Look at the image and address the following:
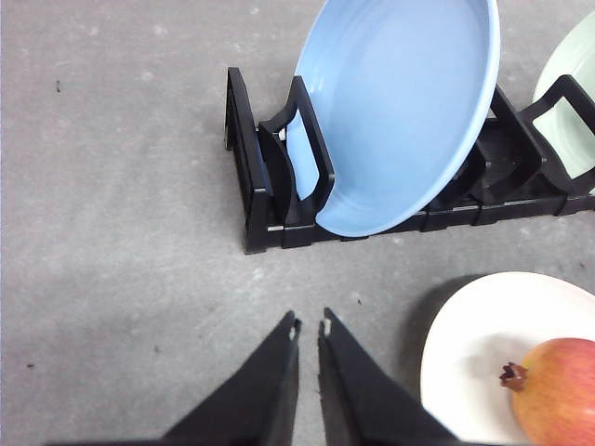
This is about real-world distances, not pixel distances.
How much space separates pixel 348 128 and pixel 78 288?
9.13 inches

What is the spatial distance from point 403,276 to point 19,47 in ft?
1.371

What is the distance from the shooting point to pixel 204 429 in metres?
0.071

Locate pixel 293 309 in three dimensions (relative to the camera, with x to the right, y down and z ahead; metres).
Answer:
(-0.012, 0.064, 0.311)

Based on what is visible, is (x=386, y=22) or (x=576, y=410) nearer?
(x=576, y=410)

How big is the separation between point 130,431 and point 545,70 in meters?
0.492

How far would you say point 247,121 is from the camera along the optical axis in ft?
0.979

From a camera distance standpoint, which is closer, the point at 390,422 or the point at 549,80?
the point at 390,422

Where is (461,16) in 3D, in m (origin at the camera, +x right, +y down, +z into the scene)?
(0.090, -0.122, 0.251)

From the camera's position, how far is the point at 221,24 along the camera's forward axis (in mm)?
485

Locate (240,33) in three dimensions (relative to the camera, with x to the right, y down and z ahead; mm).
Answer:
(-79, -214, 481)

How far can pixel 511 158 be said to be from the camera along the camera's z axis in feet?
1.215

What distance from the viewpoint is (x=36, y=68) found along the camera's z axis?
1.291ft

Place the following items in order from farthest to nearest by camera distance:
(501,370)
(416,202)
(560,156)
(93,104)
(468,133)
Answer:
(560,156) → (93,104) → (501,370) → (416,202) → (468,133)

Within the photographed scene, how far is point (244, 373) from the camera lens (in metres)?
0.089

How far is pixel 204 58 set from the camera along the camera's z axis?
447 mm

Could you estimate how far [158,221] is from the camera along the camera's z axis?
1.081 ft

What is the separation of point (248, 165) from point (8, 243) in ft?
0.590

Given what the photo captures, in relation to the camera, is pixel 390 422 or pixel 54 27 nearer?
pixel 390 422

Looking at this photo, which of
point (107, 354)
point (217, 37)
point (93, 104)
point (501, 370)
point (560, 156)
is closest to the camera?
point (107, 354)

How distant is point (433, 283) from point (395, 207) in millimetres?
108

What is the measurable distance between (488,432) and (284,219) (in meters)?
0.203

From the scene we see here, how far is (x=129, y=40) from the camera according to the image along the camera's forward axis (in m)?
0.440
